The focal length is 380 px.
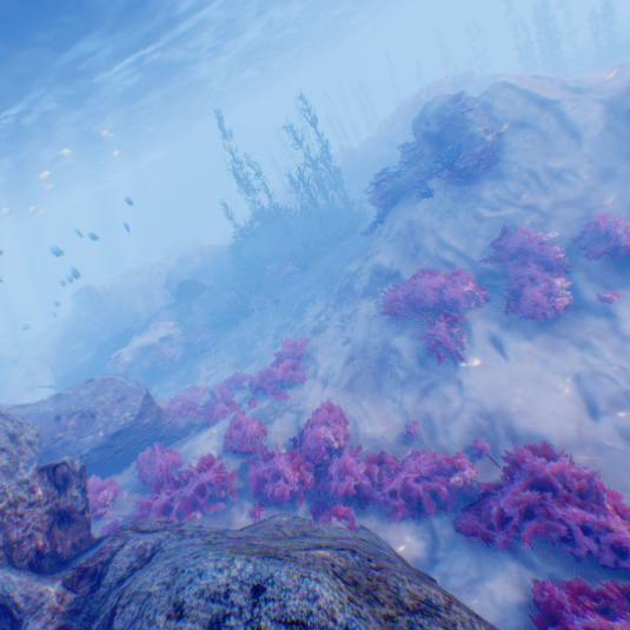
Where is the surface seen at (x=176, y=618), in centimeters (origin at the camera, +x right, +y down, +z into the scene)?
(-109, 238, 293)

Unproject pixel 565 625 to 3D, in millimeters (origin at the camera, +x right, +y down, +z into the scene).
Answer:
(2621, 3263, 4079)

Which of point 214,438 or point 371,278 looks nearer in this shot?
point 214,438

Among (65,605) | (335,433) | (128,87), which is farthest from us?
(128,87)

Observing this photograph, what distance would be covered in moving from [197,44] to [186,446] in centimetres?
2260

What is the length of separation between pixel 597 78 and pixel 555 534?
12474mm

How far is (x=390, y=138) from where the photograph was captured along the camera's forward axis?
26.6m

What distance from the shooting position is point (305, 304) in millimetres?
17507

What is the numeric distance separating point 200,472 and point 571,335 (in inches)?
344

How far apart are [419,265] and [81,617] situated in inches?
428

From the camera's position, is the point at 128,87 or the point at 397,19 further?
the point at 397,19

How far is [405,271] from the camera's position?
39.9 feet

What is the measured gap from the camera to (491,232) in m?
11.0

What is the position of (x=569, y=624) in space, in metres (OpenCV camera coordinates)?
(2.64, 3.23, 4.05)

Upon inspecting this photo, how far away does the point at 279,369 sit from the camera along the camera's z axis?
39.3 feet

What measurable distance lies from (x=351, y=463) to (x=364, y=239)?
1295 centimetres

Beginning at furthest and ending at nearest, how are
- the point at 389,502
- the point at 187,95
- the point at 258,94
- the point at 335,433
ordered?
the point at 258,94 > the point at 187,95 > the point at 335,433 > the point at 389,502

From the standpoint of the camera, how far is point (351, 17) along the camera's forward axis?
3714 cm

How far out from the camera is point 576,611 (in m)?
4.26

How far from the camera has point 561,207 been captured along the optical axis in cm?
1019

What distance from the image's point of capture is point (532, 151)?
443 inches

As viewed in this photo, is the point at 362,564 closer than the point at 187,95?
Yes

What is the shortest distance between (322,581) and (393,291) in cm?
918
